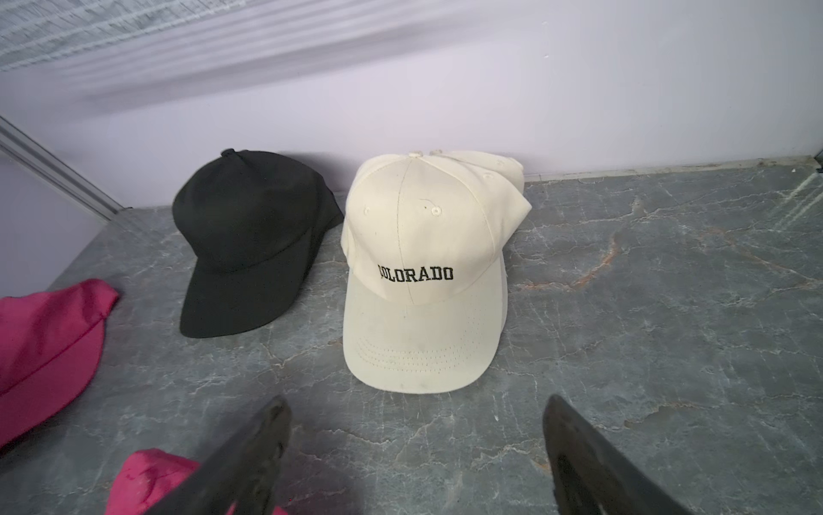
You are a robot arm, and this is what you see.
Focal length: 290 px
Input: A speaker who always confuses left and right asks for 'the left one' of the brim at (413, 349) and the black cap at (255, 210) in this picture. Which do they actually want, the black cap at (255, 210) or the brim? Return JSON.
Output: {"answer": "the brim"}
Input: Scanning the photo from top to bottom, do you reach the brim after the black cap at (255, 210)? Return JSON.
Output: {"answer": "yes"}
Input: If a robot that mixes up left and right were told to grab the one on the left in this view, which of the black cap at (255, 210) or the brim would it grab? Return JSON.
Output: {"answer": "the brim"}
Input: If the image is revealed gradually from the bottom up, which of the brim or the black cap at (255, 210) appears first? Return JSON.
Output: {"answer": "the brim"}
